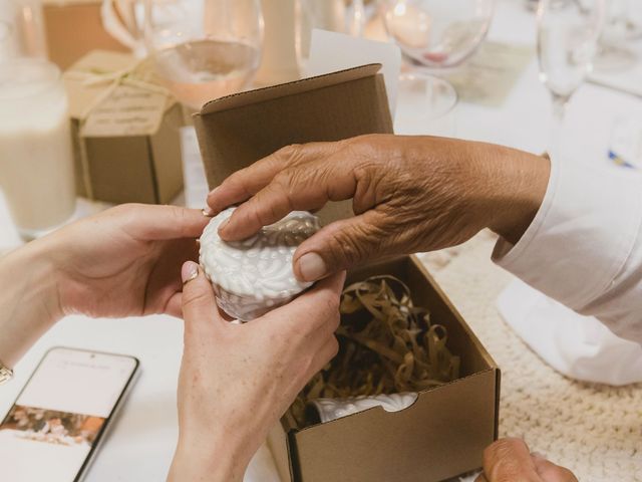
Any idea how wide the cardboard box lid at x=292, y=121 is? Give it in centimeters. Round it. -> 12
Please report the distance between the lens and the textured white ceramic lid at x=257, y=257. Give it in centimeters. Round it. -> 64
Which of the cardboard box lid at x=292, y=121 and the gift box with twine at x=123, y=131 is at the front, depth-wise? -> cardboard box lid
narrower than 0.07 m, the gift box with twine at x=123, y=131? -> No.
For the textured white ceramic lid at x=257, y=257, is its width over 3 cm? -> Yes.
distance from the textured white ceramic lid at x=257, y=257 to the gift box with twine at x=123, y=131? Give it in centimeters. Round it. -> 26
